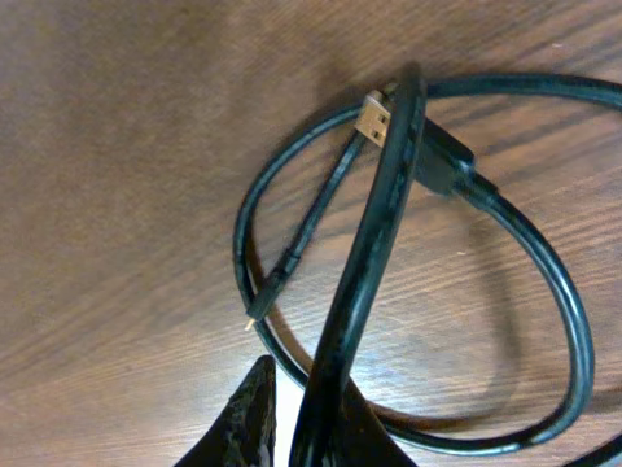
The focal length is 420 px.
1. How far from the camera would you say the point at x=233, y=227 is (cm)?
About 17.7 cm
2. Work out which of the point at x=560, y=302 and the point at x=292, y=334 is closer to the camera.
The point at x=560, y=302
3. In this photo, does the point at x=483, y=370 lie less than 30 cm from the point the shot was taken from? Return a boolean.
True
